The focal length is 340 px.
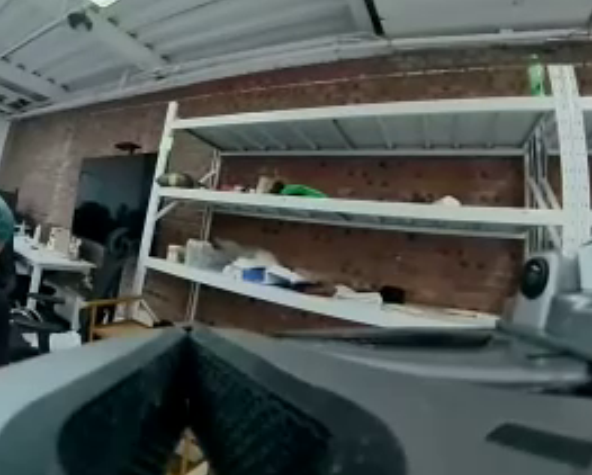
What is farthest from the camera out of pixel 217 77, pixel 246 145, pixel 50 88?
pixel 50 88

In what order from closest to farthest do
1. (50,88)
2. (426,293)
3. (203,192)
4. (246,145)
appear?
1. (203,192)
2. (426,293)
3. (246,145)
4. (50,88)

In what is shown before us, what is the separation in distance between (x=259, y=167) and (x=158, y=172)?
28.88 inches

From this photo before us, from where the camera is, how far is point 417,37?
1897mm

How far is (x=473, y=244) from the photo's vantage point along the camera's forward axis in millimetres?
1842

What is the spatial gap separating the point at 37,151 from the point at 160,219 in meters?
3.240

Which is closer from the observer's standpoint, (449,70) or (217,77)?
(449,70)

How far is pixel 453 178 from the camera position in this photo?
6.279 ft

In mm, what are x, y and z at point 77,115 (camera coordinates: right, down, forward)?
(-2566, -1414, 3271)

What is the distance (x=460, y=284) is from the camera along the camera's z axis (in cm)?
186.2

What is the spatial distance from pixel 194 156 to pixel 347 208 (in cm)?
154.2

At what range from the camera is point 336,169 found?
2.129 meters

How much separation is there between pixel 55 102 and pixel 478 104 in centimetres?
466.1

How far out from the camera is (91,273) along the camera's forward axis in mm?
2666

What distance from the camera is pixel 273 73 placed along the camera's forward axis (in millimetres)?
2369

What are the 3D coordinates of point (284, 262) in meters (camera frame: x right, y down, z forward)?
(-0.068, 0.158, 2.207)

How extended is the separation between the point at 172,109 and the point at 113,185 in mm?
836

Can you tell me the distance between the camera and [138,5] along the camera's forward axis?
2.009 meters

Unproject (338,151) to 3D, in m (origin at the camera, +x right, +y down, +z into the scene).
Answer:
(0.276, -0.515, 2.098)

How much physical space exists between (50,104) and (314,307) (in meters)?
4.373

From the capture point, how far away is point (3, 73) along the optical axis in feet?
8.887

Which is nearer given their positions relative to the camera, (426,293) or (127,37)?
(426,293)

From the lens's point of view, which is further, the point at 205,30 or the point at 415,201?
the point at 205,30
